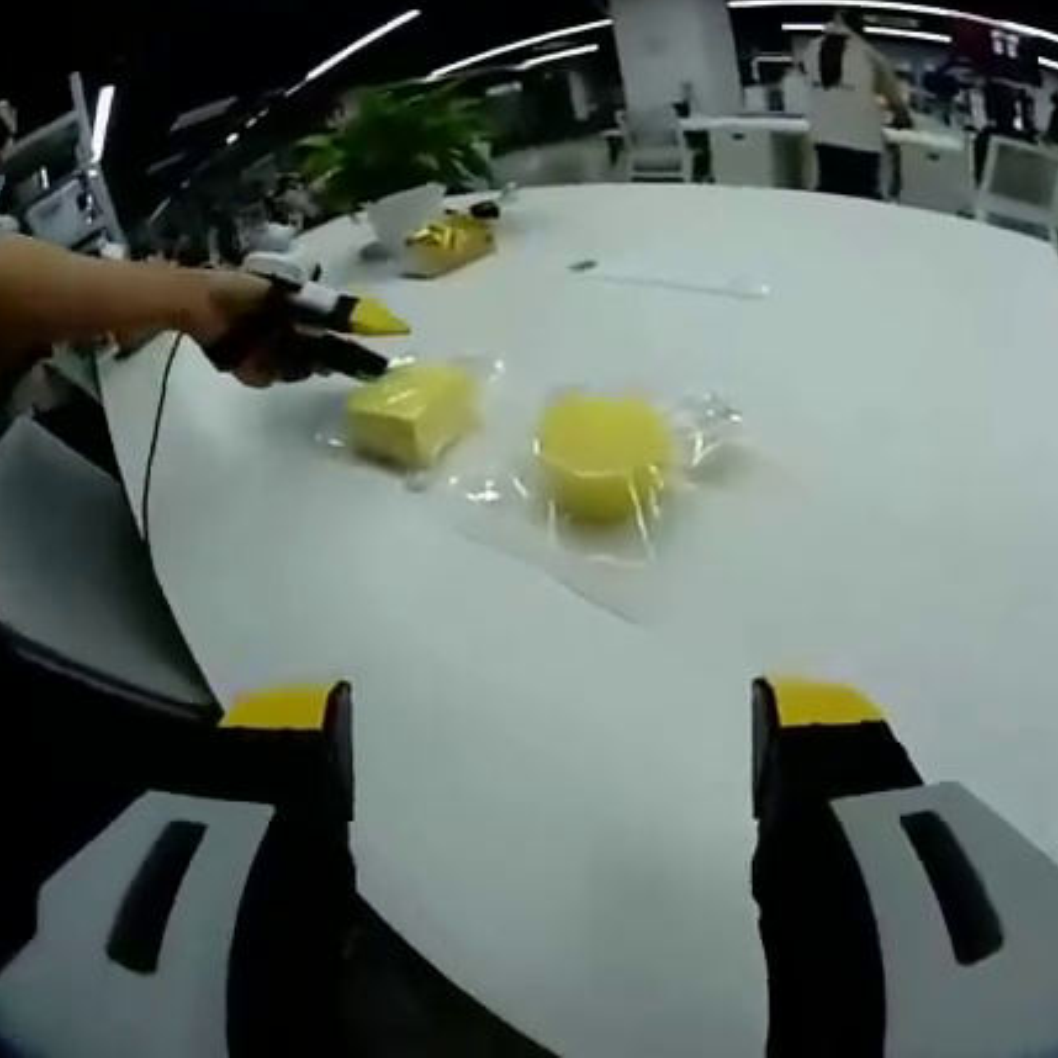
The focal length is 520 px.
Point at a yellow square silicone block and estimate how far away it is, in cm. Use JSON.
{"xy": [415, 410], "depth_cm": 35.4}
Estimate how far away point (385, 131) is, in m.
0.744
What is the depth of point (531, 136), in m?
4.670
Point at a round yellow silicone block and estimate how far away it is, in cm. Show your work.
Pixel: (602, 447)
Edge pixels: (538, 459), (669, 459)
Apparent span = 669 − 538 = 131 px
True span ≈ 7.2 cm
Depth = focal length × true span ÷ apparent span = 520 × 7.2 ÷ 131 = 28.6 cm
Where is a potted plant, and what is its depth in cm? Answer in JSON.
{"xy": [400, 144], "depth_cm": 76.1}
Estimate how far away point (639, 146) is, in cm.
299.5
